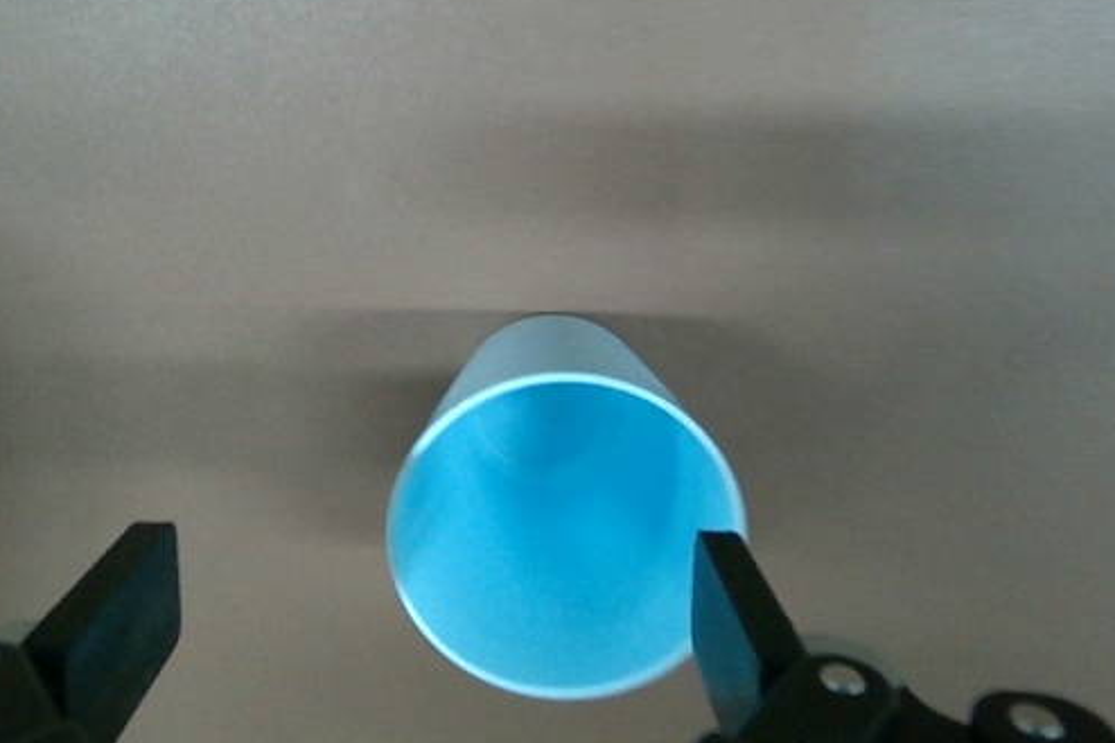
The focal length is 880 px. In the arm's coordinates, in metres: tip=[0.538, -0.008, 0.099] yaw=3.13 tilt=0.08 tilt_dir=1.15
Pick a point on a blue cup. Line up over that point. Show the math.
Blue cup: at (558, 486)
Going straight down, the gripper lands at: (470, 393)
Offset right in the picture ~ 0.026 m
Offset up in the picture ~ -0.027 m
Picture right, in the arm's axes = (cos(yaw), sin(yaw)) = (cos(3.13), sin(3.13)) = (-1.000, 0.012)
Picture up, in the arm's axes = (-sin(yaw), cos(yaw)) = (-0.012, -1.000)
Move = offset right * picture right + offset up * picture up = 0.026 * (-1.000, 0.012) + (-0.027) * (-0.012, -1.000) = (-0.026, 0.027) m
Target = tip + move = (0.538, -0.008) + (-0.026, 0.027) = (0.512, 0.019) m
Distance to move = sqrt((-0.026)**2 + 0.027**2) = 0.037 m
Lined up to begin with (within 0.02 m)? 0.037 >= 0.02, so no
